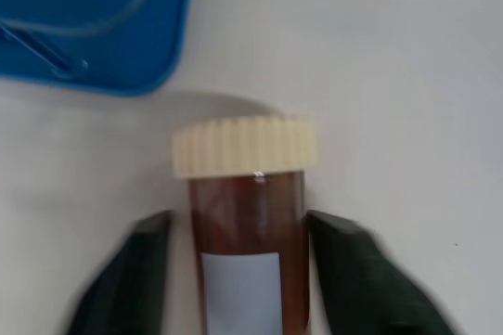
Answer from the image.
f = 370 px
the pale-yellow cap located at (244, 146) estimated length (cm) = 3.5
the pale-yellow cap located at (244, 146) width, estimated (cm) = 1.3
measured depth of the brown tube located at (250, 288) (cm) = 8.5
the pale-yellow cap located at (244, 146) observed depth (cm) = 8.1
